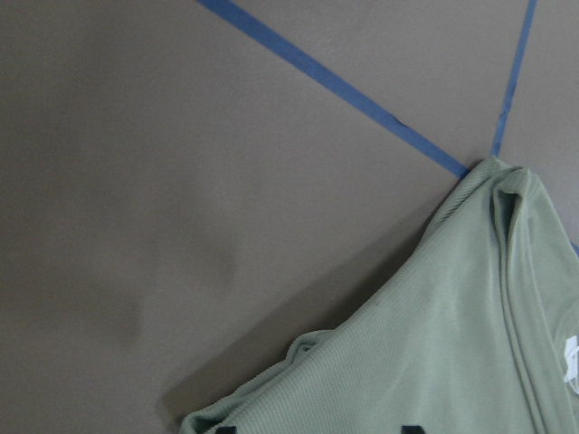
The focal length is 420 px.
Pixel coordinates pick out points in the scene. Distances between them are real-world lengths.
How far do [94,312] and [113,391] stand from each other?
0.037 meters

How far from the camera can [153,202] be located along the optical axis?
0.187 m

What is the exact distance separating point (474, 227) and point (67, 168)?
257mm

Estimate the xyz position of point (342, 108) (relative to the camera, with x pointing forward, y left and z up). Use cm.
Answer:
(23.7, -3.0, 6.2)

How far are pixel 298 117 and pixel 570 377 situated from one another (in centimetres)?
37.6

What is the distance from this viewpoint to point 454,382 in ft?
0.997

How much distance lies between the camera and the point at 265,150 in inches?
8.47

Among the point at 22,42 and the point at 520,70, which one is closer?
the point at 22,42

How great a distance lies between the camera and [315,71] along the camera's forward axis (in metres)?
0.226

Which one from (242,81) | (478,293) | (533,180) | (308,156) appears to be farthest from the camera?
(533,180)

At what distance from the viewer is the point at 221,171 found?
0.203m

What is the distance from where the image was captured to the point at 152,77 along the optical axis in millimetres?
184

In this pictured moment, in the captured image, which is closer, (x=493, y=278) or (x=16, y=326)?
(x=16, y=326)

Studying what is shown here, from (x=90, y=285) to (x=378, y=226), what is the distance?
0.532 feet

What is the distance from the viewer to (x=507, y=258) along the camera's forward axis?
0.328 meters

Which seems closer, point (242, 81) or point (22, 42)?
point (22, 42)

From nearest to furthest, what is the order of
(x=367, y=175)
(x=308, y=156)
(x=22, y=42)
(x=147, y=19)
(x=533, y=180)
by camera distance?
(x=22, y=42) → (x=147, y=19) → (x=308, y=156) → (x=367, y=175) → (x=533, y=180)

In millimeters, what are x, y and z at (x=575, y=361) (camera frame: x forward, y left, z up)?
(403, -276, -137)

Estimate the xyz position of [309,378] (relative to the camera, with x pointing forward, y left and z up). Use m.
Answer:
(0.208, -0.010, -0.079)

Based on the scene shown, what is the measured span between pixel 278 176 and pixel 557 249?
0.940 ft

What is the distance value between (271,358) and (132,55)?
16.2 cm

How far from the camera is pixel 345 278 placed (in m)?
0.247

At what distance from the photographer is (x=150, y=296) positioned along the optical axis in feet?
0.620
